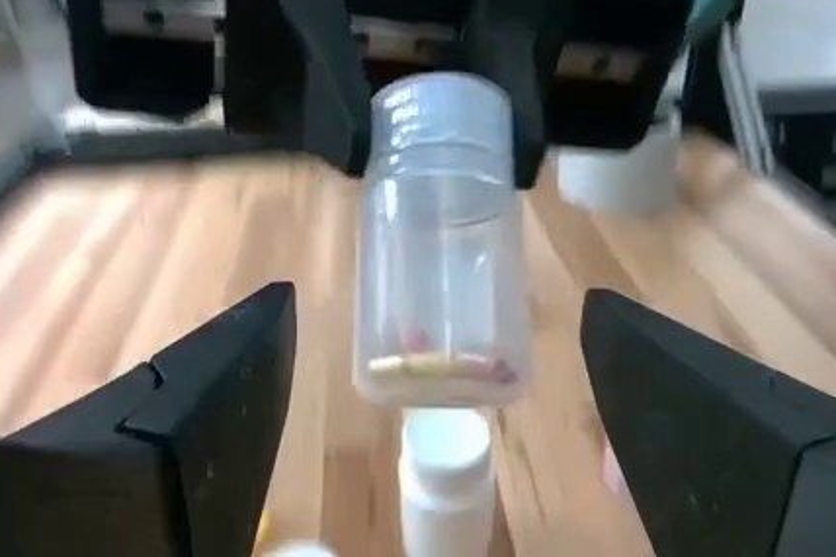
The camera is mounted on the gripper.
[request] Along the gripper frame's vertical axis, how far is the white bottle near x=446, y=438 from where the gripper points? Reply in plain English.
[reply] Nudge it 118 mm down.
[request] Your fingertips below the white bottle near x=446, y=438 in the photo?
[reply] No.
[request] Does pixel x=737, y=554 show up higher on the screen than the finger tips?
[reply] No.
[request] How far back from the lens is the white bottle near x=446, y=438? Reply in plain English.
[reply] Estimated at 255 mm.
